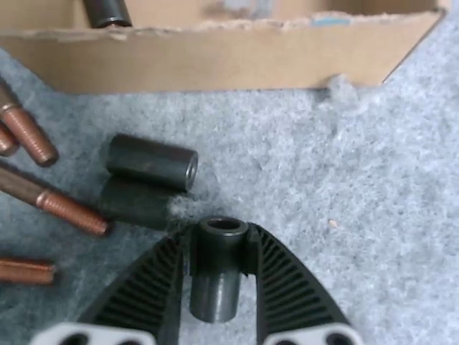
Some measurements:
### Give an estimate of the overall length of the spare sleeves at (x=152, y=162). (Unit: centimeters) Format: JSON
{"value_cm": 4}

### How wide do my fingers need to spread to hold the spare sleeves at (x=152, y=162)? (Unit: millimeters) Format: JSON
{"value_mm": 17}

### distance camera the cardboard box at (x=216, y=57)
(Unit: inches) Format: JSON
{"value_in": 5}

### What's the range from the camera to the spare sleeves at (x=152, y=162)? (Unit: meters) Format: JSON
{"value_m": 0.13}

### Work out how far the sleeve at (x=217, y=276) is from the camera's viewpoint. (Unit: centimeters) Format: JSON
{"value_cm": 11}

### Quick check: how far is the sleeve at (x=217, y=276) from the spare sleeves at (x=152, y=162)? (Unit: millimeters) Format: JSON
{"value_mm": 50}

